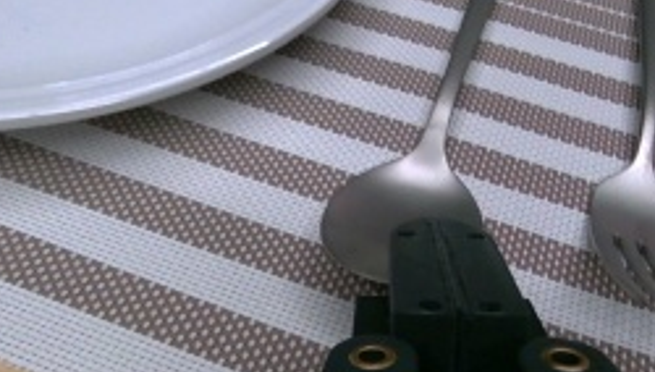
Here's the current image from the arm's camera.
Which of pixel [40, 226] and pixel [210, 113] is at the front, depth-wise?
A: pixel [210, 113] B: pixel [40, 226]
=> B
Which of pixel [572, 1] and pixel [182, 53] is at the front, depth-wise?
A: pixel [572, 1] B: pixel [182, 53]
=> B
Which of pixel [24, 43] and pixel [527, 203] is at the front, depth-wise?
A: pixel [24, 43] B: pixel [527, 203]
=> B
What's the z-distance of pixel [224, 155] from the camera?
A: 149 mm B: 33 mm C: 316 mm D: 71 mm
=> A
Give me the direct distance from pixel [210, 113] to pixel [40, 226].
A: 50 mm B: 23 mm C: 10 mm D: 109 mm
=> A
